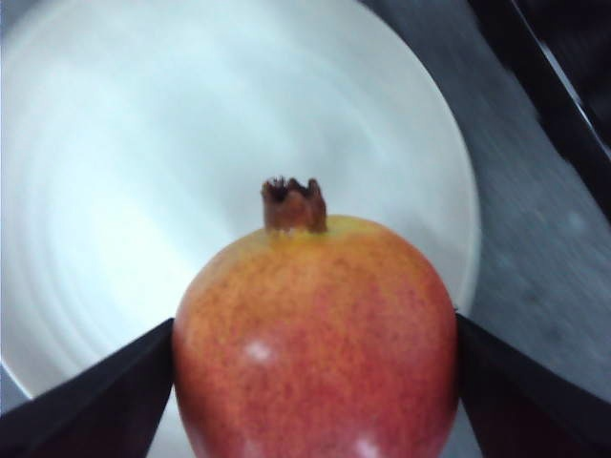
### Report the depth value at the surface at <301, 29>. I need it in cm. Roughly is fine.
18 cm.

### What's the distance from my viewpoint to the surface at <145, 152>, in cm? Roughly is fine.
18 cm.

### Which one is more in the foreground, the surface at <251, 435> or the surface at <348, 168>?
The surface at <251, 435>.

### Which object, the surface at <357, 438> or the surface at <23, 250>, has more distance to the camera?
The surface at <23, 250>.

### From the camera, how far is the surface at <256, 27>, in cm? Roughly is fine.
18 cm.

### Judging from the image, how far is the surface at <251, 435> from the surface at <145, 152>, in cm? Roughly is fine.
13 cm.

